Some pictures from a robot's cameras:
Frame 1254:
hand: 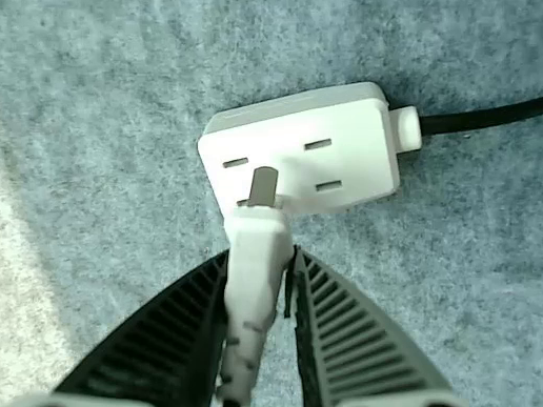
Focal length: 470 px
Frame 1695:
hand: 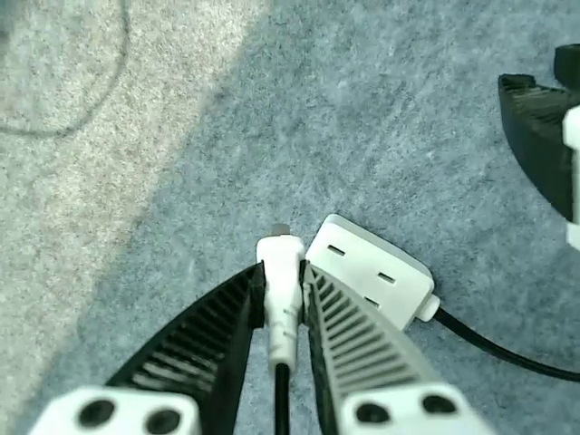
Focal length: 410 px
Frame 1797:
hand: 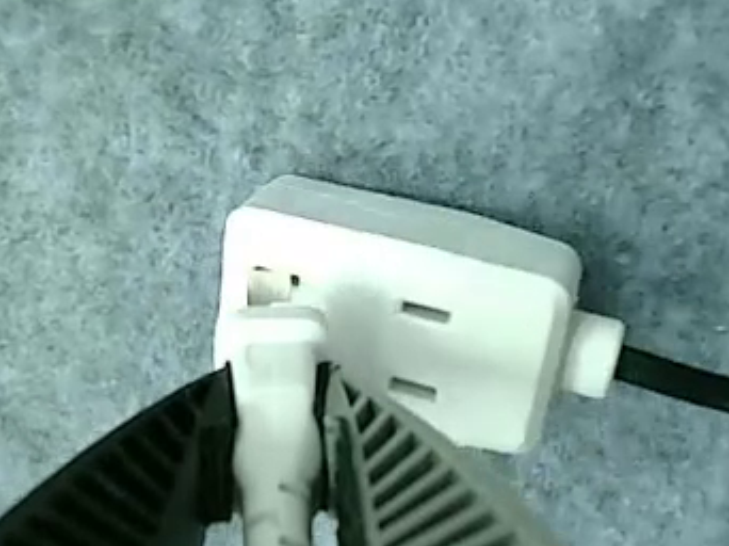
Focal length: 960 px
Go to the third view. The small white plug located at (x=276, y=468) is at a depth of 4.8 in.
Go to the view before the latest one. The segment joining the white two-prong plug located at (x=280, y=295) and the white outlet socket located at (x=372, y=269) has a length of 2.4 in.
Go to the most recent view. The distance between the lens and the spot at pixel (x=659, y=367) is 6.3 in.
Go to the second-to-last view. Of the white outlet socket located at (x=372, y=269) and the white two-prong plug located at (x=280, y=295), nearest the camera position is the white two-prong plug.
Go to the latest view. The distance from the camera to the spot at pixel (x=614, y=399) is 6.7 in.
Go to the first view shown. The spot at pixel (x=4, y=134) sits 6.2 in from the camera.
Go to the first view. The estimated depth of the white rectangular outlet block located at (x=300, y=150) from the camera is 4.9 in.
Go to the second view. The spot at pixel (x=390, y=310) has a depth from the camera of 6.7 in.
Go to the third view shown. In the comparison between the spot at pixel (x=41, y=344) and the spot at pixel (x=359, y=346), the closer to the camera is the spot at pixel (x=359, y=346).
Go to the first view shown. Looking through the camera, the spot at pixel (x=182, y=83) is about 5.7 in away.
